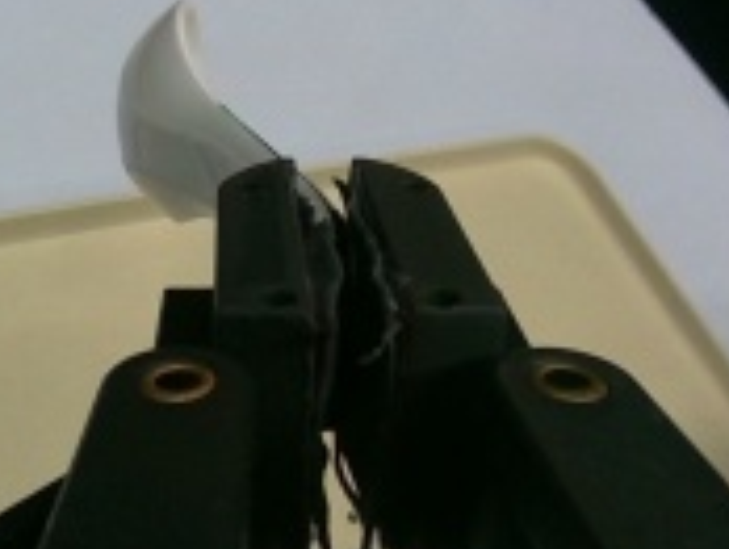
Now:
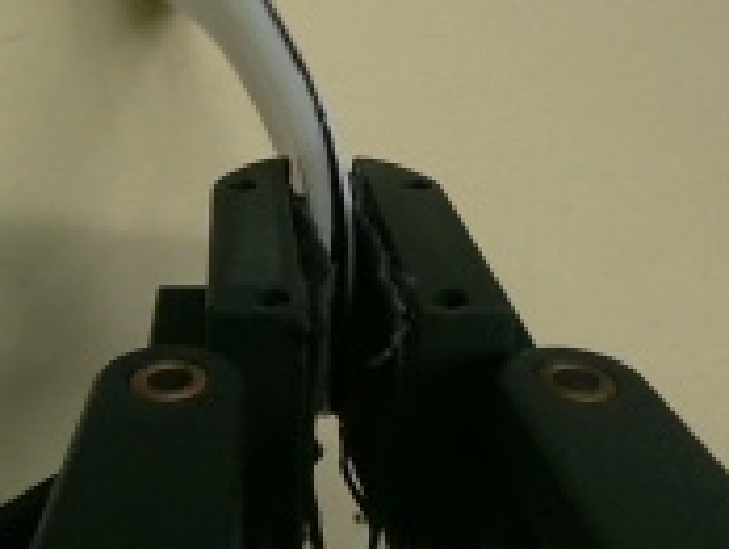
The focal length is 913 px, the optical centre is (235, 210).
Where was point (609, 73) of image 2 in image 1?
hidden
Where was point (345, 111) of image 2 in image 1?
hidden
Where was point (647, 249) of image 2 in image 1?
hidden
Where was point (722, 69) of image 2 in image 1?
hidden
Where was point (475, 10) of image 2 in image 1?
hidden
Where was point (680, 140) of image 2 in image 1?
hidden
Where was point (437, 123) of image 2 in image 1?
hidden
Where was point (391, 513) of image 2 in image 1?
on the gripper
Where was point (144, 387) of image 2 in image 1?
on the gripper
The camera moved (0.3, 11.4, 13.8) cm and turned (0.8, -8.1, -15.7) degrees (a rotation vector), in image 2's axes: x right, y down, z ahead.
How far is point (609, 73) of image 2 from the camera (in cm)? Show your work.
Match in image 1: hidden, so can't triangulate
Depth ≈ 22.5 cm
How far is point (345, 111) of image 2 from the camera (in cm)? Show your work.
Match in image 1: hidden, so can't triangulate
Depth ≈ 17.9 cm
